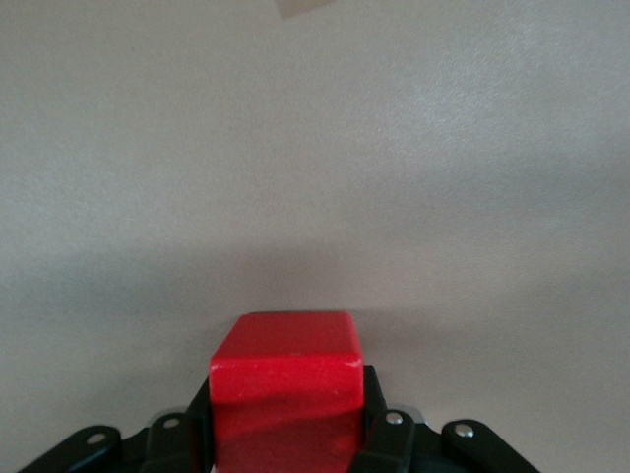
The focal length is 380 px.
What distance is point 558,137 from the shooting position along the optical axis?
15.5 centimetres

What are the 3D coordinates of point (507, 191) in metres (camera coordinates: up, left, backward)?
(0.020, -0.078, -0.157)

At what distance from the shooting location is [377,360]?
16.4 cm

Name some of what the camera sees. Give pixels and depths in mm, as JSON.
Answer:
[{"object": "red block", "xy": [285, 390], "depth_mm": 121}]

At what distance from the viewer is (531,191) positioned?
15.7 cm

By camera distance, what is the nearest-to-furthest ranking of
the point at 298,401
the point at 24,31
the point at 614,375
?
the point at 298,401 → the point at 24,31 → the point at 614,375

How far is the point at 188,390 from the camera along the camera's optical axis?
164 mm

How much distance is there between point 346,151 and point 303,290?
0.06 m

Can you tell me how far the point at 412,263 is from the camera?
159 millimetres

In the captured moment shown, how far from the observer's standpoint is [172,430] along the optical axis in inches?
4.37

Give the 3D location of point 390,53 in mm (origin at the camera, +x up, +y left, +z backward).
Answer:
(74, -28, -150)

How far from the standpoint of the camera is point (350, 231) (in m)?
0.16

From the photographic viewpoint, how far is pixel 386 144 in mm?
154

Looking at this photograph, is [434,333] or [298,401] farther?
[434,333]

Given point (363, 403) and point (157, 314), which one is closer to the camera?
point (363, 403)

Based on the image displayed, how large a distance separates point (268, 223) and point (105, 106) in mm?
79

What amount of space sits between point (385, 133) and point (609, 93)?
0.303 feet

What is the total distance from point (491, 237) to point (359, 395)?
0.283 ft
